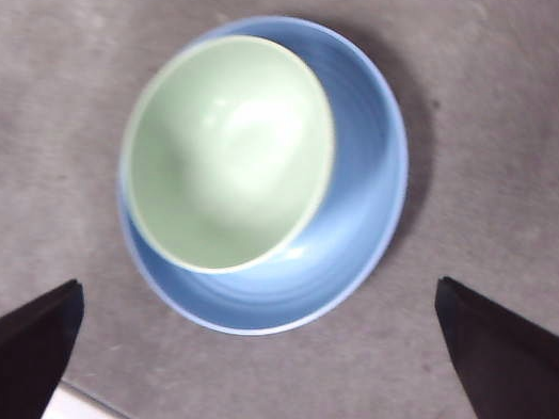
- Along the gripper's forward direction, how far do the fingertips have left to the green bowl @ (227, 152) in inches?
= 8.4
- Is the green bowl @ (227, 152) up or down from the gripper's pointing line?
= down
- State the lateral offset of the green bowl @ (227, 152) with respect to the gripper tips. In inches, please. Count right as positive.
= -0.9
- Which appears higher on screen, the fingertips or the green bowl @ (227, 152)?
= the green bowl @ (227, 152)
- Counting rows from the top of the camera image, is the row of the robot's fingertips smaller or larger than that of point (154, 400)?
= smaller
